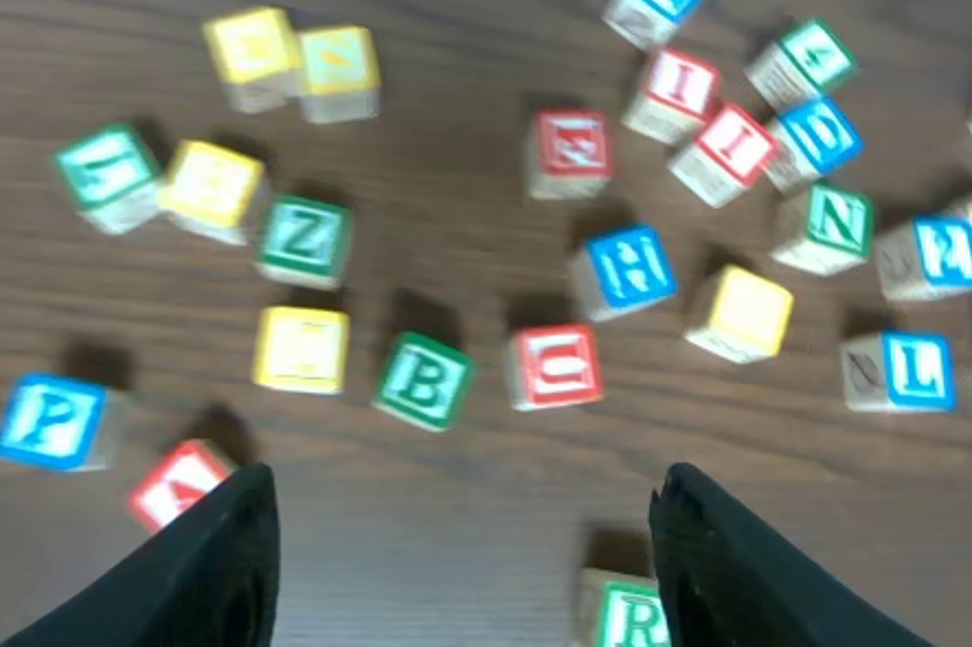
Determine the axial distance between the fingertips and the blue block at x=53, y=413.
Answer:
Approximately 13.4 cm
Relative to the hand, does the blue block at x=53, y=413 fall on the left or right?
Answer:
Left
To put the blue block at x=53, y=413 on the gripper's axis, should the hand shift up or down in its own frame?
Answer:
Down
